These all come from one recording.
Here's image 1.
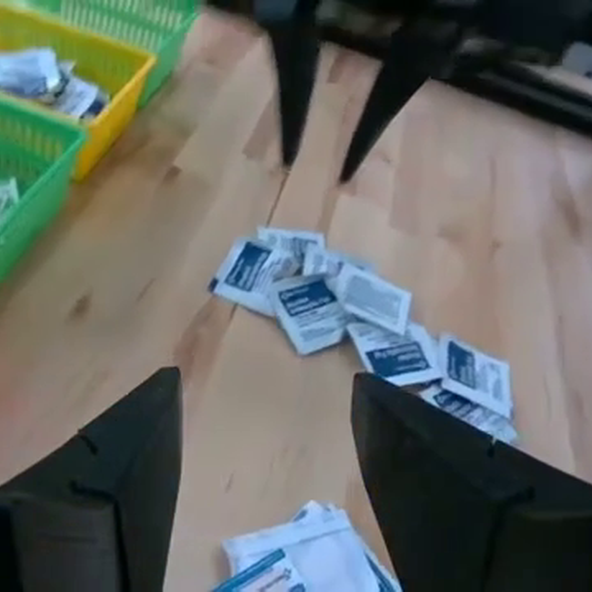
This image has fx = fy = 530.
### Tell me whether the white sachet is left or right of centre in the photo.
right

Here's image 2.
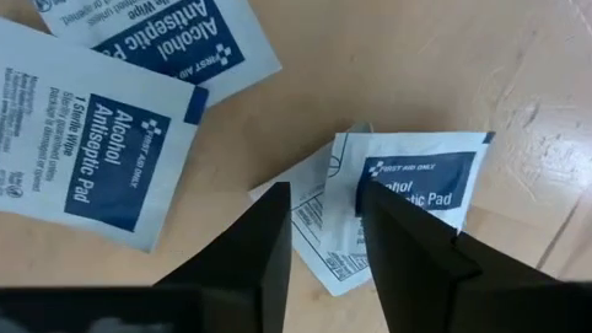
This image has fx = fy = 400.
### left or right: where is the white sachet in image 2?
left

